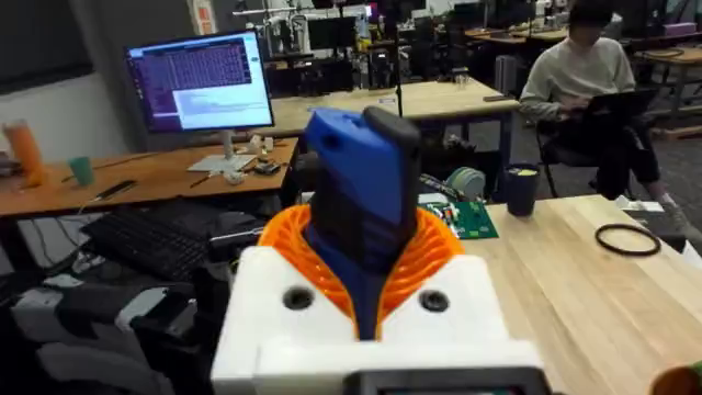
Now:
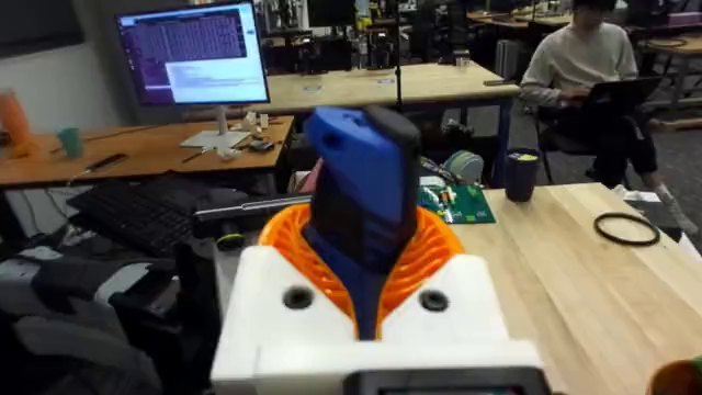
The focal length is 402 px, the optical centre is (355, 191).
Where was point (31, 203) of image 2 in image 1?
[42, 232]
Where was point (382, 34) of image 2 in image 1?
[382, 55]
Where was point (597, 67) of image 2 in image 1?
[594, 80]
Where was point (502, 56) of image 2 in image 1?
[501, 72]
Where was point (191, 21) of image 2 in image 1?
[197, 51]
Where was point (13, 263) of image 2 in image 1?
[37, 292]
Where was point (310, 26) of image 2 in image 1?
[312, 49]
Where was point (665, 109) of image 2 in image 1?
[665, 117]
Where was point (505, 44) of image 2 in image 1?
[503, 60]
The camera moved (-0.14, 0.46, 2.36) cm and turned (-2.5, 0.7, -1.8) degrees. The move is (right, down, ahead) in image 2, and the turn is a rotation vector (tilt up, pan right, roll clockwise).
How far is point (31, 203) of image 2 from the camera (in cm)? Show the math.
In image 1: (42, 232)
Lens distortion: small
Without the rotation = (42, 232) rotated by (2.5, -0.7, 1.8) degrees = (34, 205)
Parallax in x = 34 − 31 = 3 px, too small to triangulate
Depth ≈ 223.1 cm
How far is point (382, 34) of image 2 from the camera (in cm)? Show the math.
In image 1: (382, 55)
Lens distortion: small
Without the rotation = (382, 55) rotated by (2.5, -0.7, 1.8) degrees = (382, 36)
Parallax in y = 36 − 34 = 2 px, too small to triangulate
Depth ≈ 350.2 cm
